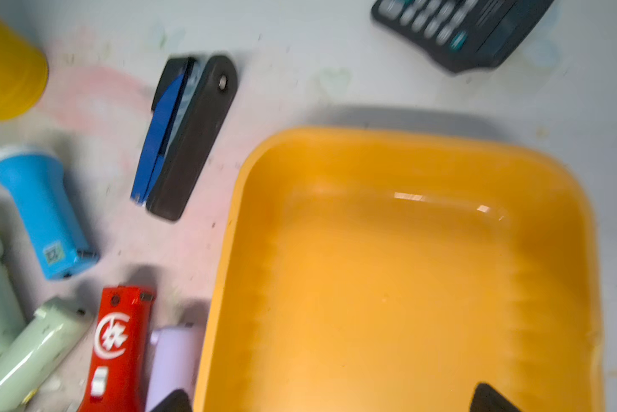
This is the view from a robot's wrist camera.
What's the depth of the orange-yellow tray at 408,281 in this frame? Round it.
10 inches.
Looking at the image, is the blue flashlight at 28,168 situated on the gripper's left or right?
Left.
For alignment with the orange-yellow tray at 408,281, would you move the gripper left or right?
Right.
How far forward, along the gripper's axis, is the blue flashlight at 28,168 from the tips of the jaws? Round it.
8 inches.
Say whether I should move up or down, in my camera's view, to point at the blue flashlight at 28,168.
Up.
